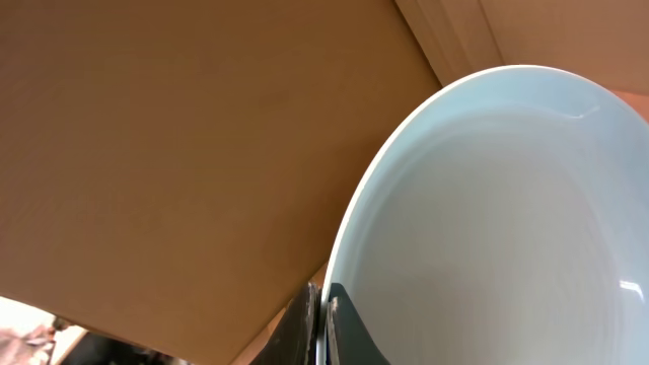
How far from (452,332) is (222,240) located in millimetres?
423

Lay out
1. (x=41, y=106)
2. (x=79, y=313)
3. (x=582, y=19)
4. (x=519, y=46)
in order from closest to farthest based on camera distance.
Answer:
(x=41, y=106) < (x=582, y=19) < (x=79, y=313) < (x=519, y=46)

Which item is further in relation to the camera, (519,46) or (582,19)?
(519,46)

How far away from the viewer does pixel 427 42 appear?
20.70 inches

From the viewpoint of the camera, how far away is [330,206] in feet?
1.87

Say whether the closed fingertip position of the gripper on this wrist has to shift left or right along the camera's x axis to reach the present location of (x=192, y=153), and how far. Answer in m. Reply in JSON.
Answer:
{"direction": "left", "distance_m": 0.174}

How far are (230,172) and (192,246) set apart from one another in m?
0.13

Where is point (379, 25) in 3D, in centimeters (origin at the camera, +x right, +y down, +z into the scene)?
(8.1, -23.3, 48.2)

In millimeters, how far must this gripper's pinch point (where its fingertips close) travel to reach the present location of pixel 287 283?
532

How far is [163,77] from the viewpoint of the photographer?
0.38m

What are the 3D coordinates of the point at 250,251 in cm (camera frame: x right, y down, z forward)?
(-12.0, 11.1, 53.9)

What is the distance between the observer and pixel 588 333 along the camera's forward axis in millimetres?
146

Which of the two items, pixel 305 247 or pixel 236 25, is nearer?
pixel 236 25

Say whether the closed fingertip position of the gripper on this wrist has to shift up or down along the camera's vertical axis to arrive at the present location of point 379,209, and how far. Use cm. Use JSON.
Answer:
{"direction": "up", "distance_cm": 2.4}

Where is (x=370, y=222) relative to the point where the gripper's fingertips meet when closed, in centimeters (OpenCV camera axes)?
(1.9, -1.9, 3.4)

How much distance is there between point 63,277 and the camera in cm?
43.1

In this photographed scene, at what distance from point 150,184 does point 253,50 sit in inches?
8.58

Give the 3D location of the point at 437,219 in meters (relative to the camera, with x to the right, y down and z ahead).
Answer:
(0.046, 0.014, 0.134)

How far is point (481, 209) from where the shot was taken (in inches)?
5.43

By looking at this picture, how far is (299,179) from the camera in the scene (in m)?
0.52

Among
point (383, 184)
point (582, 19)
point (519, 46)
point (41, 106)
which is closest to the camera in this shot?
point (383, 184)

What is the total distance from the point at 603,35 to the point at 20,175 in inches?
27.45

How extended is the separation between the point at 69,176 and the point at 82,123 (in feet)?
0.23

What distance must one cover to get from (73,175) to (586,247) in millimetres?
482

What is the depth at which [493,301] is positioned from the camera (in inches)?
5.67

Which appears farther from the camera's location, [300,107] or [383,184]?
[300,107]

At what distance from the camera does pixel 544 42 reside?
46.6cm
